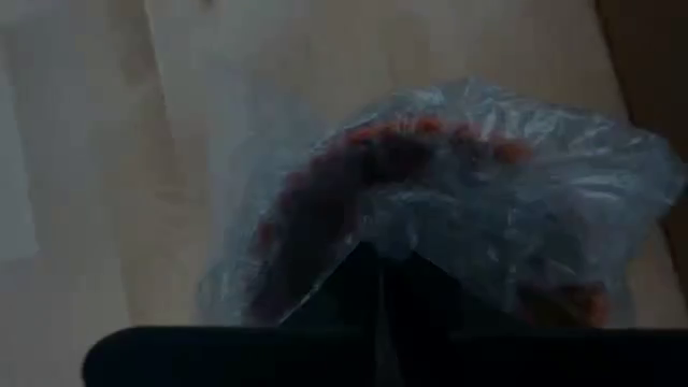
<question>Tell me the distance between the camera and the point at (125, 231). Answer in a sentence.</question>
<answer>Along the camera's viewing axis, the point at (125, 231) is 18.6 centimeters out.</answer>
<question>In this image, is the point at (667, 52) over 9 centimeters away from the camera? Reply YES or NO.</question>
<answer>YES</answer>
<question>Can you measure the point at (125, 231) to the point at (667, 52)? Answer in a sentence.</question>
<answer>The segment joining the point at (125, 231) and the point at (667, 52) has a length of 27.8 centimeters.</answer>
